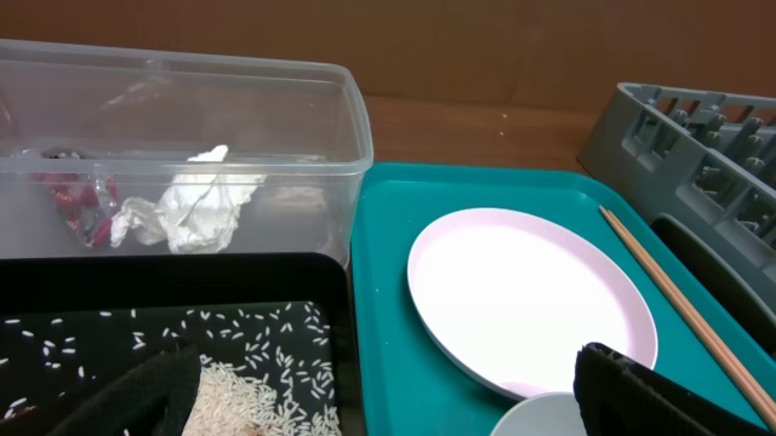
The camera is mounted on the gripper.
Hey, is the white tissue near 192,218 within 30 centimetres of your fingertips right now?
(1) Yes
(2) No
(1)
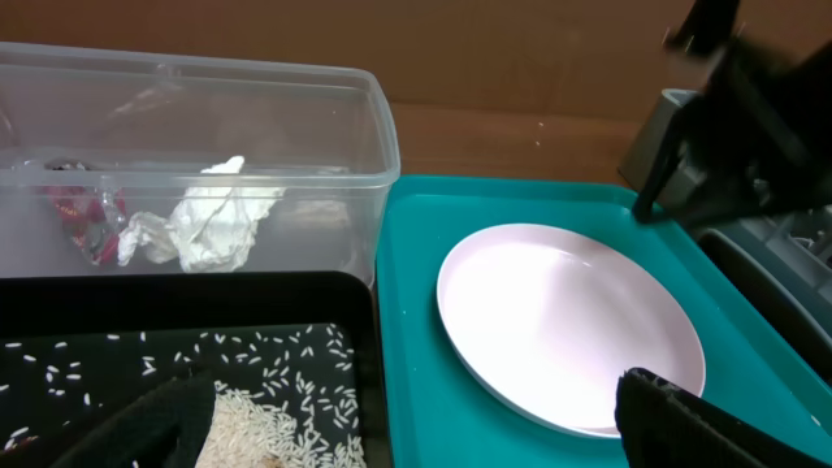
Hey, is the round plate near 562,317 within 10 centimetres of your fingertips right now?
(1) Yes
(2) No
(2)
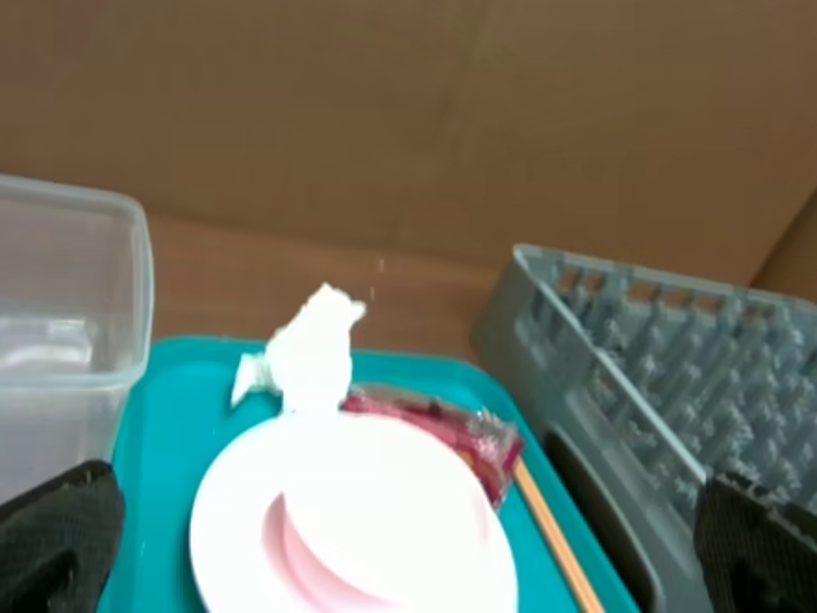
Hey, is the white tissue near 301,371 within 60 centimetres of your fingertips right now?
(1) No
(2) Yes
(2)
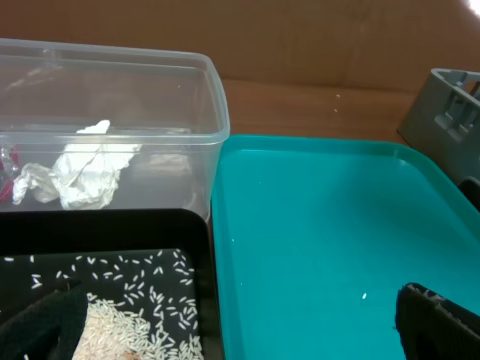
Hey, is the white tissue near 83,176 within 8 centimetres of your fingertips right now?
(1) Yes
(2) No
(2)
